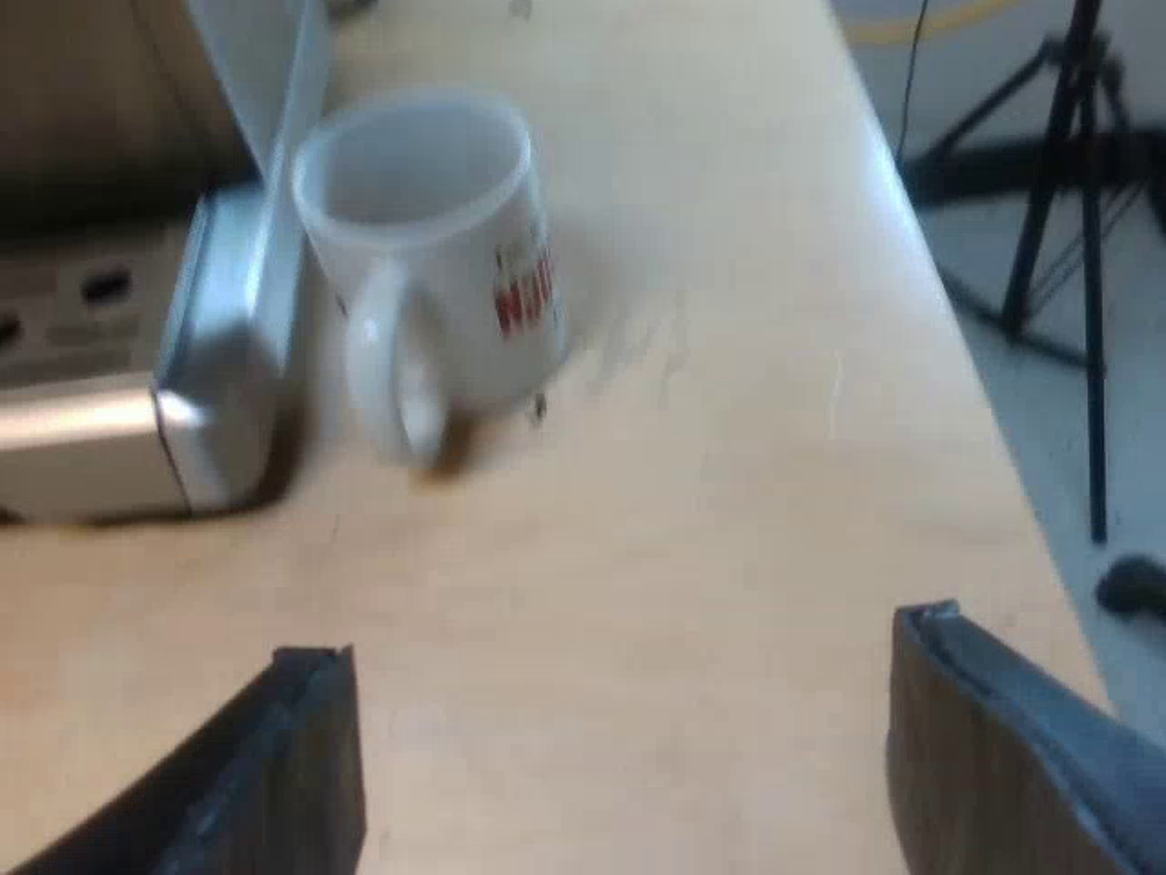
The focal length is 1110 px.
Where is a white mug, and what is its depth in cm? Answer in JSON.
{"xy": [414, 186], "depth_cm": 43.1}
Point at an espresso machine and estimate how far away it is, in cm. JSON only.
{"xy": [155, 117], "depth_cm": 42.3}
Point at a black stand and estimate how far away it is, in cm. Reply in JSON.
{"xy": [961, 174], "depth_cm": 165.1}
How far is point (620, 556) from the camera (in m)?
0.38
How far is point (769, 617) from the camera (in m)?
0.36
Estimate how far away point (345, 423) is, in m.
0.44
